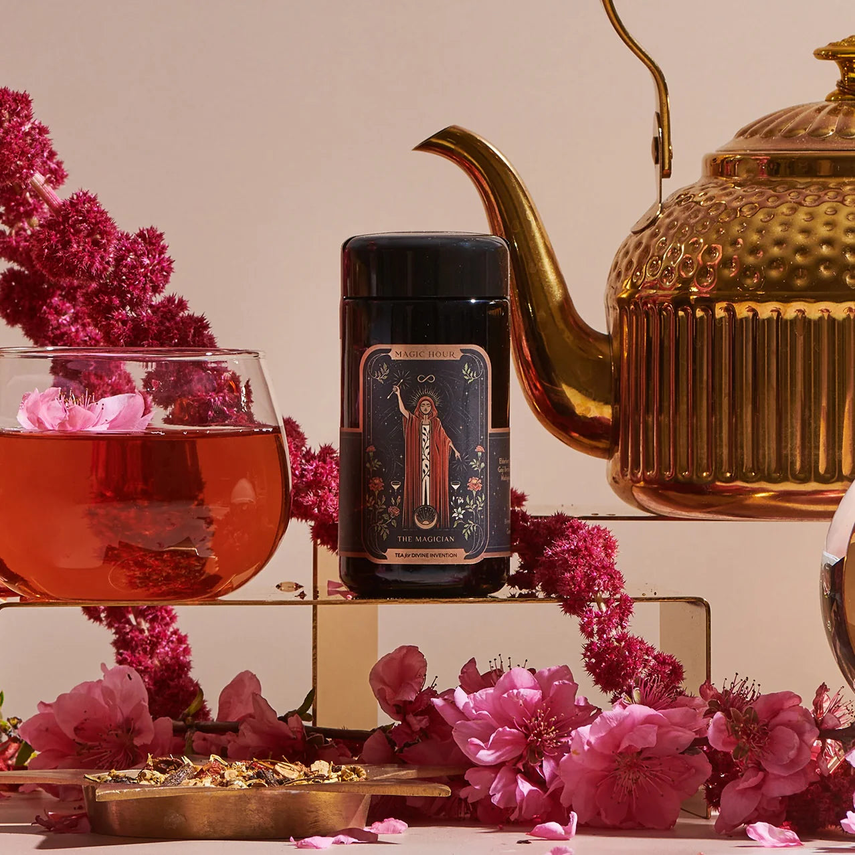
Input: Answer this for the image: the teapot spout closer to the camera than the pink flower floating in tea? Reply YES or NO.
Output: NO
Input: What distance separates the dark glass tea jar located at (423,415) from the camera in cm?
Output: 84.3
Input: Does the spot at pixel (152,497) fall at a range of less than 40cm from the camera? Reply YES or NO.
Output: NO
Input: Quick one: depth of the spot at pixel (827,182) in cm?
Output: 92.1
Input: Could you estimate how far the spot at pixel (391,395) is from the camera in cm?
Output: 84.4
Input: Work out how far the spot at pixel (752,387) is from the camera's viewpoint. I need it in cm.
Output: 89.0
